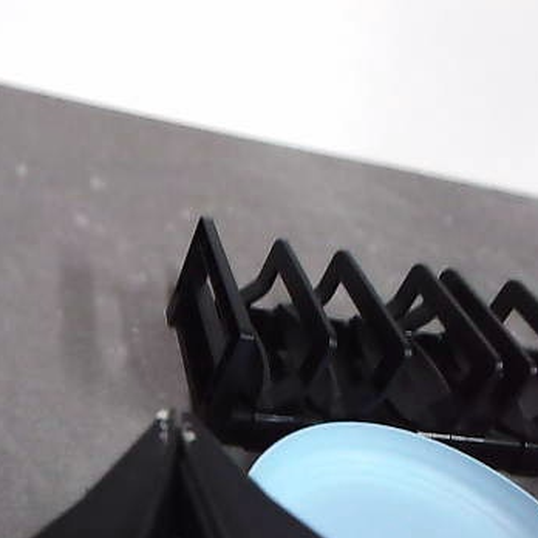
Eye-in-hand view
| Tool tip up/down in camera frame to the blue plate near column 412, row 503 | Down |
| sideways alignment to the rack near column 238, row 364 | 0.03 m right |
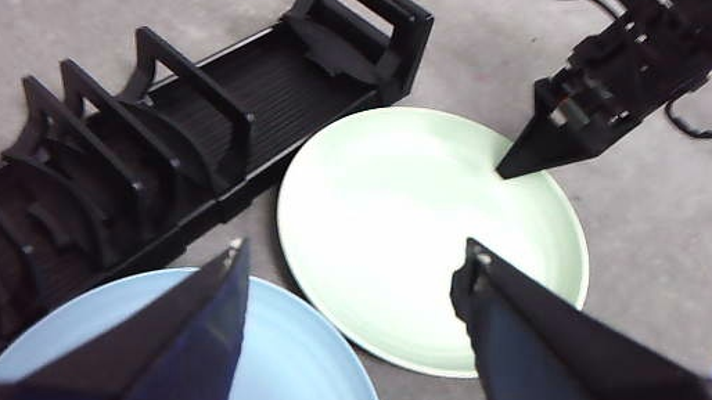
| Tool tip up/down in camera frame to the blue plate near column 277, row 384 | Down |
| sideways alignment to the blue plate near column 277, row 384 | 0.04 m left |
